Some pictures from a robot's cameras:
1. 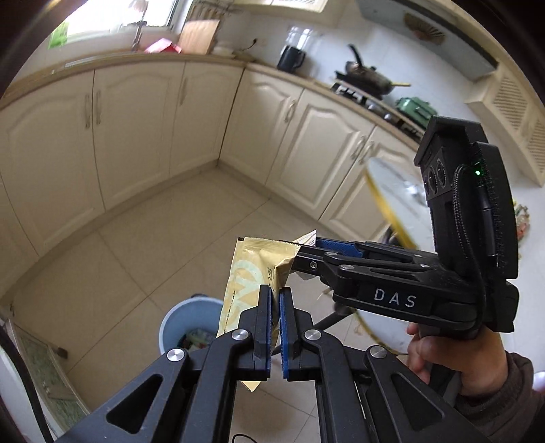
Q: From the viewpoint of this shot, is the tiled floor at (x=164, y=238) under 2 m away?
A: yes
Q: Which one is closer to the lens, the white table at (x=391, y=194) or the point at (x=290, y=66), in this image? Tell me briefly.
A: Pretty sure it's the white table at (x=391, y=194).
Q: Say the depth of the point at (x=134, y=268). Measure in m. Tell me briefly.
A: I'd say 0.775 m.
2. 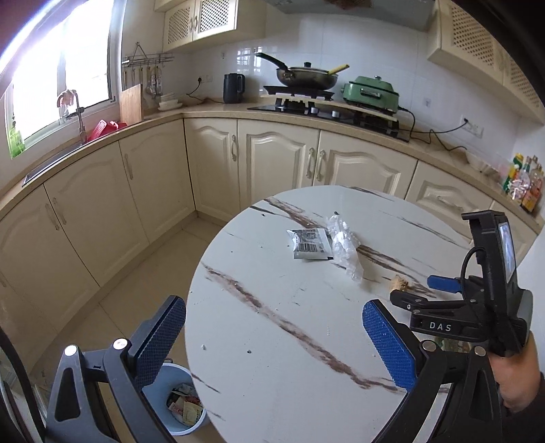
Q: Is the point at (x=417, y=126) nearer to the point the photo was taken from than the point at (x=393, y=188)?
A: no
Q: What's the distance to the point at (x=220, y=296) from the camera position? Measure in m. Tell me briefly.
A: Roughly 0.244 m from the viewpoint.
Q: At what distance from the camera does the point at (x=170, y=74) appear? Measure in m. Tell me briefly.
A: About 1.195 m.
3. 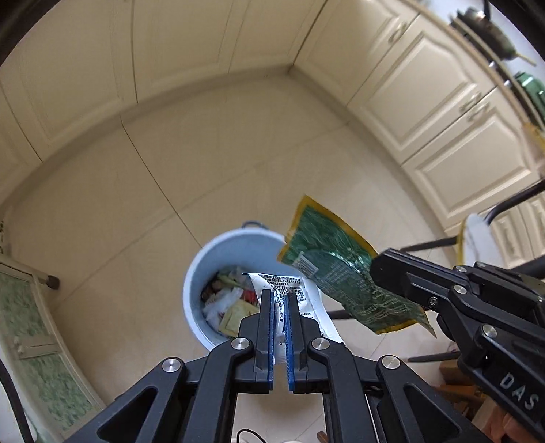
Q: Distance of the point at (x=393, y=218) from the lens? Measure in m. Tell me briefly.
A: Its depth is about 0.981 m.
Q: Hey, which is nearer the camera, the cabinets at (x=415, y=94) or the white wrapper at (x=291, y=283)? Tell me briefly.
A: The white wrapper sits closer.
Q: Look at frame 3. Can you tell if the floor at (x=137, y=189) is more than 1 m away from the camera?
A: no
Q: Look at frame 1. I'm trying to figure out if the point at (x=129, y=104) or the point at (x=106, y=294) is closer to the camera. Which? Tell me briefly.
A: the point at (x=129, y=104)
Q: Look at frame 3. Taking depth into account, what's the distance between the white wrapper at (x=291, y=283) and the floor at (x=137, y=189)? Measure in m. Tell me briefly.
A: Looks like 0.735 m.
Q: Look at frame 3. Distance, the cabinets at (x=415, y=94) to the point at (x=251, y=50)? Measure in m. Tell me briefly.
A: It's about 0.765 m.
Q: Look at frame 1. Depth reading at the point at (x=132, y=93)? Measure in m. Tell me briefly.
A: It's 0.537 m away.
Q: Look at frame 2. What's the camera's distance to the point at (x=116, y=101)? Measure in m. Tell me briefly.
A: Approximately 0.933 m.
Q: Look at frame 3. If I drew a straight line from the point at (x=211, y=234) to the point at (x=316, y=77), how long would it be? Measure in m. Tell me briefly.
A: About 1.070 m, straight-line.
